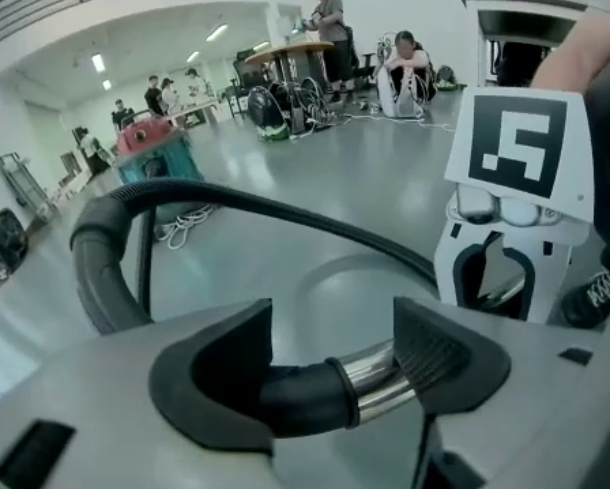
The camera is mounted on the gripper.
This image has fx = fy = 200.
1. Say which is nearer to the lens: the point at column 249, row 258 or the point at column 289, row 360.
point at column 289, row 360
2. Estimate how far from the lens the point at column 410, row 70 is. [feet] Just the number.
3.5
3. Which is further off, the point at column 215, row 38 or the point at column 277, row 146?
point at column 215, row 38
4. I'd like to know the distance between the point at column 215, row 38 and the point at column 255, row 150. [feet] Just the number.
21.1
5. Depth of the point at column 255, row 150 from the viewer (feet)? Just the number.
4.6
